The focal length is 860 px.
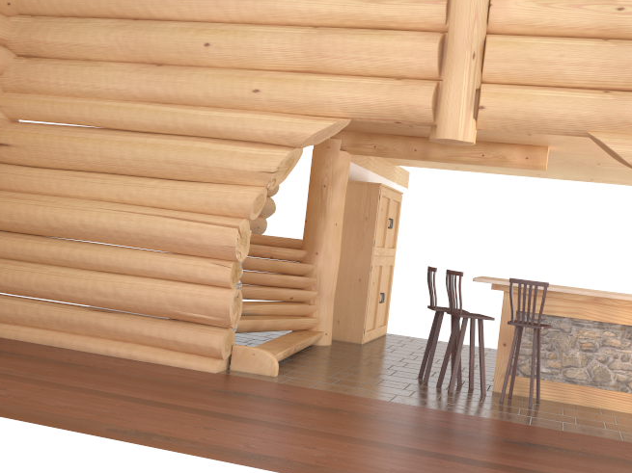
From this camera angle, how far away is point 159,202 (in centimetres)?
922

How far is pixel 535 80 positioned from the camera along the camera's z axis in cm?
816

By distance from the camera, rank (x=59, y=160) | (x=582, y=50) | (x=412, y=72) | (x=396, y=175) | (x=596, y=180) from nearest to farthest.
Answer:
(x=582, y=50) → (x=412, y=72) → (x=59, y=160) → (x=596, y=180) → (x=396, y=175)

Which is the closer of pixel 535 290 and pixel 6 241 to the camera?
pixel 535 290

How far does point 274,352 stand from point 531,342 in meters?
2.89

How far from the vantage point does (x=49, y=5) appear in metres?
9.63

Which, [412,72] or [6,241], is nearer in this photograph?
[412,72]

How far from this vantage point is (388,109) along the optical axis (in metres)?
8.47

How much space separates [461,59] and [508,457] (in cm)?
373

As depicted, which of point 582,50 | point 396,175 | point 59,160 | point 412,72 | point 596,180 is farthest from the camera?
point 396,175

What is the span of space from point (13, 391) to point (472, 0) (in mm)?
5426

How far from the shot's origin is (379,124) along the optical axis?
36.1 feet

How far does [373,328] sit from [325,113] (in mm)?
5521

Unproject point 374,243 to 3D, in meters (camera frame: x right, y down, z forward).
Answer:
(0.87, 0.10, 12.71)

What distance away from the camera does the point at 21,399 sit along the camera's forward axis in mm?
6677

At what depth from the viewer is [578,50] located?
26.1ft

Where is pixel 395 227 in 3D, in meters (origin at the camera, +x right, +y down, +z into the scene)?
(1.32, -0.14, 14.31)

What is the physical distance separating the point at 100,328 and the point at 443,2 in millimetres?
4933

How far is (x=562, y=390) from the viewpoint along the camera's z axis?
9.53m

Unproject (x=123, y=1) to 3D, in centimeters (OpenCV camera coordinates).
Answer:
(-211, -258, 934)

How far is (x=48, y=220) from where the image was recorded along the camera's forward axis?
30.7 feet

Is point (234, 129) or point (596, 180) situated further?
point (596, 180)

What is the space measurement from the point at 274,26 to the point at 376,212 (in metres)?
4.43
